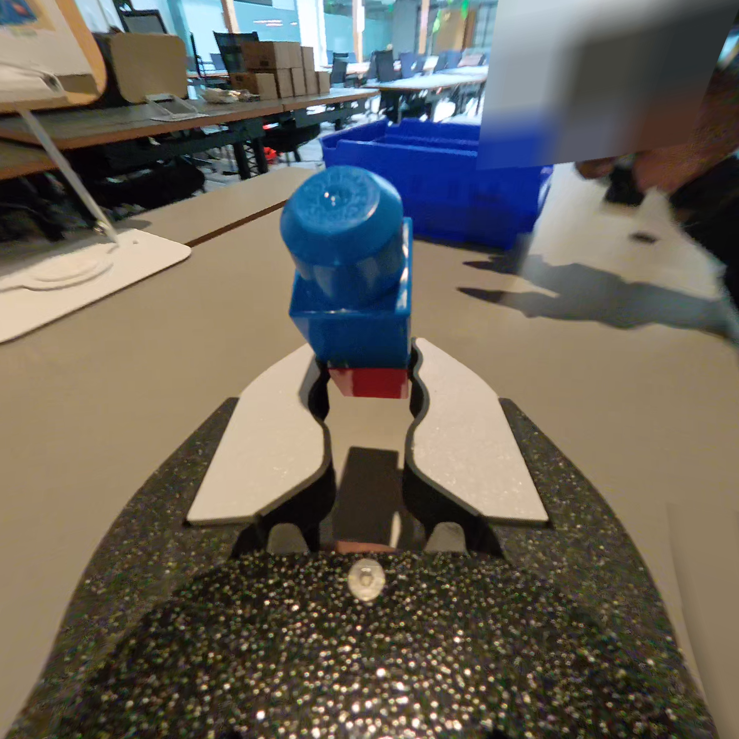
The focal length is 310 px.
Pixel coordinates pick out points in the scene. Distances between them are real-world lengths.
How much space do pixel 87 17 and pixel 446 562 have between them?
25.319 ft

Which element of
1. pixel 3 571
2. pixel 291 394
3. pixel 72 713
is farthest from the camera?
pixel 3 571

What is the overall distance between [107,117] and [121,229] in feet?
5.41

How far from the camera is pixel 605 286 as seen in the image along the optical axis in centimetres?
33.6

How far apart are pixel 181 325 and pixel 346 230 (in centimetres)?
29.3

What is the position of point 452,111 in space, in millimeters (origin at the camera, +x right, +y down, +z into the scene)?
(1213, -3792, 4556)

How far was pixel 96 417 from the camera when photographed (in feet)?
0.72

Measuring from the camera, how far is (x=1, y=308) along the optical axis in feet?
1.02

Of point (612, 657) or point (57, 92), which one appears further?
point (57, 92)

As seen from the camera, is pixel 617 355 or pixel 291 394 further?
pixel 617 355

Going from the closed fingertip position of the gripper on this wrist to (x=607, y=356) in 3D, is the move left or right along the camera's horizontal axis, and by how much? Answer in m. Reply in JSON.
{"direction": "right", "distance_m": 0.199}

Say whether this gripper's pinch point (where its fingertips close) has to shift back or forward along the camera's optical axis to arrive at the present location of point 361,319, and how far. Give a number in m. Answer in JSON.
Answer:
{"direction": "back", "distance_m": 0.065}

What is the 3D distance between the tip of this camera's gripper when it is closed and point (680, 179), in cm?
31.0

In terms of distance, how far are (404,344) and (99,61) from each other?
0.54 meters

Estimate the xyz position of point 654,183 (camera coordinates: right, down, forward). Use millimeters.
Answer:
(241, -158, 262)

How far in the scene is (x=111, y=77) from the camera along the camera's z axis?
1662 millimetres

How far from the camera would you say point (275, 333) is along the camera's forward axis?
28.5cm

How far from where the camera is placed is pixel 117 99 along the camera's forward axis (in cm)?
171.7

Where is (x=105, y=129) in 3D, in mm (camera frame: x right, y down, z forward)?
(-1063, -964, 1247)

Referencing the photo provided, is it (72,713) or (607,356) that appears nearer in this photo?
(72,713)

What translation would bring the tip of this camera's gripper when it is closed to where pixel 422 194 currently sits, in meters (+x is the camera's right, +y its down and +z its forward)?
(0.067, -0.213, 0.252)

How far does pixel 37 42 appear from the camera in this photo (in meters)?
0.31

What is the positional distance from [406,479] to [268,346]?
8.87 inches

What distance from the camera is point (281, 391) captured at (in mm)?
97

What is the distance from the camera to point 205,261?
385 mm

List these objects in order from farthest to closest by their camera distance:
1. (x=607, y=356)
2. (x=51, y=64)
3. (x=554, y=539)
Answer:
1. (x=51, y=64)
2. (x=607, y=356)
3. (x=554, y=539)

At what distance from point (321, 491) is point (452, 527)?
29mm
